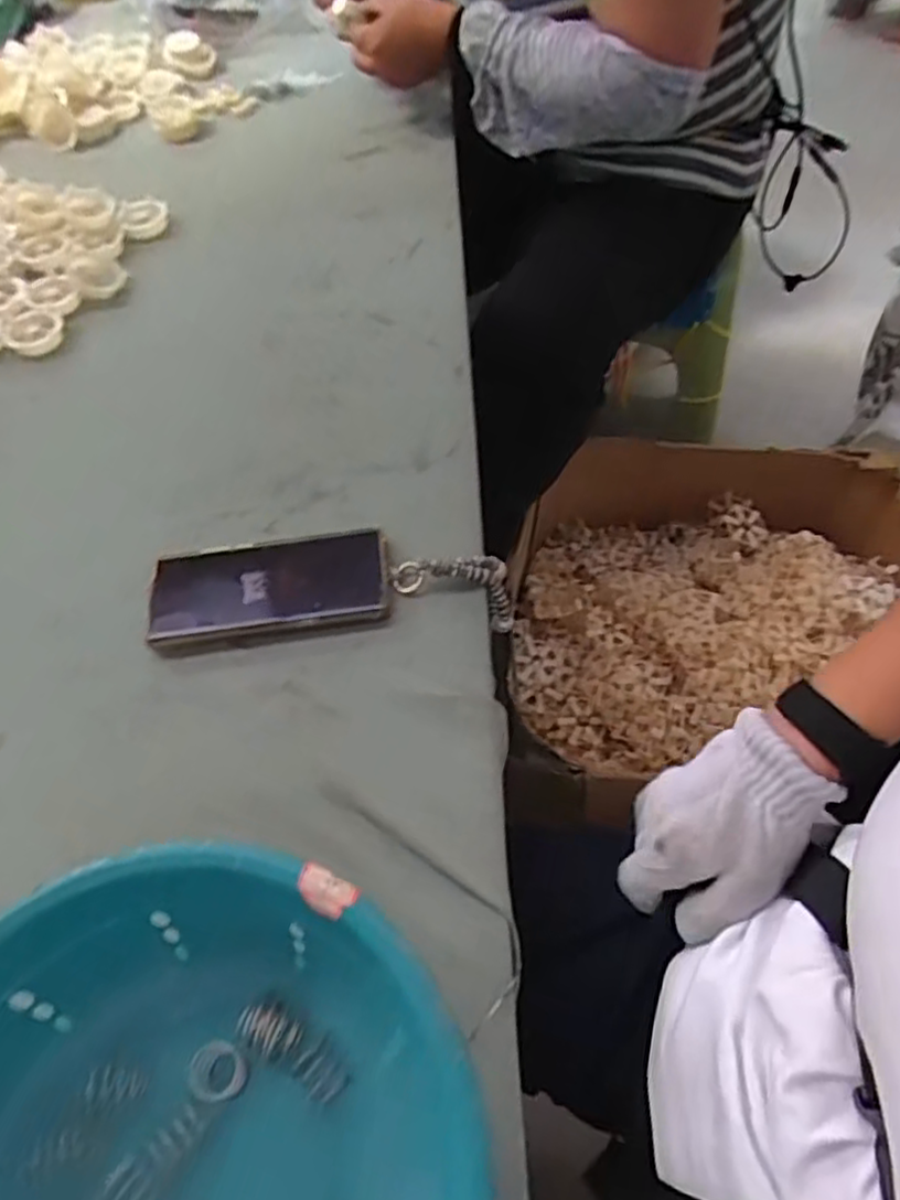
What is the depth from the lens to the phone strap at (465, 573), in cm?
55.0
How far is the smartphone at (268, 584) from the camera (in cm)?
55.8
